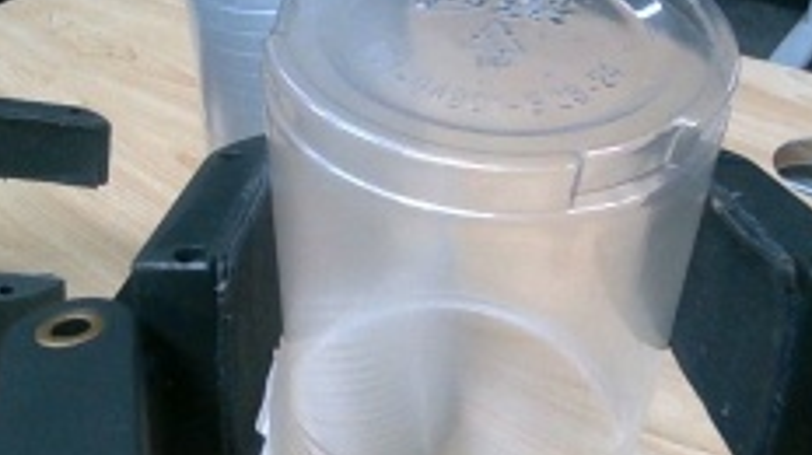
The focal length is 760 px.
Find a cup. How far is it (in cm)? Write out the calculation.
Location: (502, 61)
Edge pixels: (276, 243), (686, 253)
Size in the image = sqrt((686 - 276)^2 + (253 - 243)^2) = 410 px
True size: about 4.3 cm
Depth = focal length * true size / size in the image = 760 * 4.3 / 410 = 8.0 cm
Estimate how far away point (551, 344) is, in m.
0.07
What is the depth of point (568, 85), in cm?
7.1
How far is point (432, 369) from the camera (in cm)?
7.5
